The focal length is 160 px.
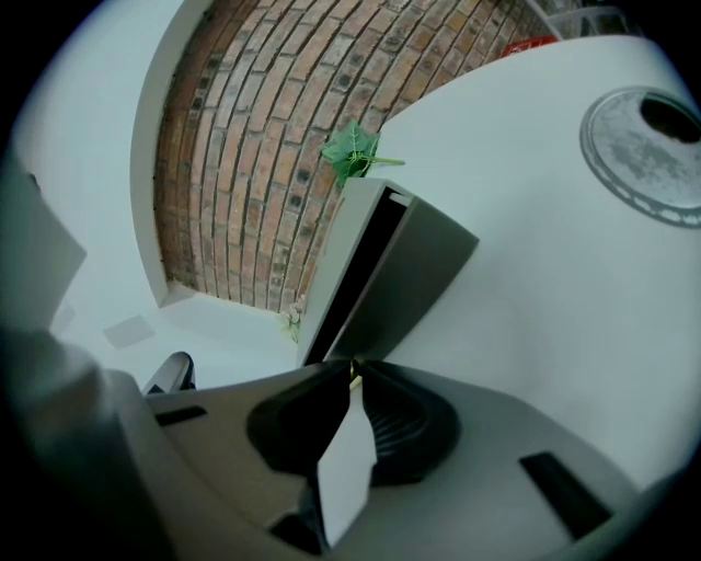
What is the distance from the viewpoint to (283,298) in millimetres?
671

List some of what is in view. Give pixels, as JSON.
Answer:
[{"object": "knob", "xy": [352, 375]}]

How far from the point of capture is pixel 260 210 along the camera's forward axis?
1.499 ft

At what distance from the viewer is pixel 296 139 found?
357 millimetres

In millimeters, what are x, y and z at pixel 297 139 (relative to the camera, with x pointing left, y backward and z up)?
(158, -358, 377)

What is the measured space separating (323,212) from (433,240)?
464mm

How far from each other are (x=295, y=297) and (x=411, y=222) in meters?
0.669

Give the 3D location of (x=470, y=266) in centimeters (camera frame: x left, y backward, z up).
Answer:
(-6.4, -8.1, 0.6)

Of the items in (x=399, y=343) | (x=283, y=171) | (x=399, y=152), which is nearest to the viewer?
(x=399, y=343)

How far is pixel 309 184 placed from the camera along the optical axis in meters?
0.435

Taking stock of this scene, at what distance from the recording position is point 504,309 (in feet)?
0.187

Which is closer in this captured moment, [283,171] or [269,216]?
[283,171]

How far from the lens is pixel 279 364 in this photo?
57.4 centimetres

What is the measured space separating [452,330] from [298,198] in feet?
1.679

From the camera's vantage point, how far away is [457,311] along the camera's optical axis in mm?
81

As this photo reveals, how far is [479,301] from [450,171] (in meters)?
0.100

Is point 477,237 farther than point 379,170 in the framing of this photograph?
No

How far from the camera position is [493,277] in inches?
2.57
